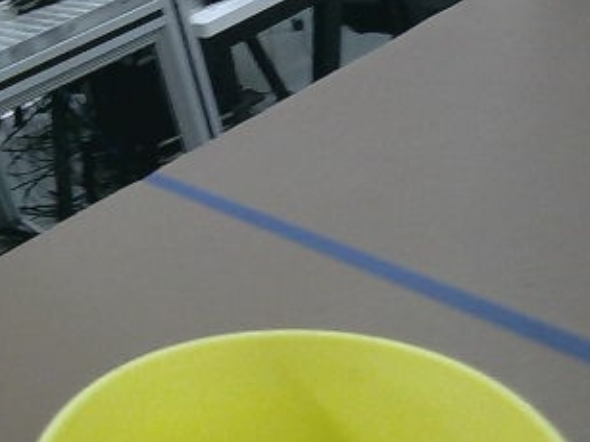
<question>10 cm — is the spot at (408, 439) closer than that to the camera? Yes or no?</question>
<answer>No.</answer>
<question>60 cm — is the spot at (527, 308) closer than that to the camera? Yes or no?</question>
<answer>Yes.</answer>
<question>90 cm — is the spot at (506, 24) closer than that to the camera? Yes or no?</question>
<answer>Yes.</answer>
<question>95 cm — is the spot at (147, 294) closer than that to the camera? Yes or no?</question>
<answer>Yes.</answer>
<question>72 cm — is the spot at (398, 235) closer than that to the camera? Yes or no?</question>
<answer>Yes.</answer>
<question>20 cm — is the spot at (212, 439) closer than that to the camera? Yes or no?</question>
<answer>Yes.</answer>
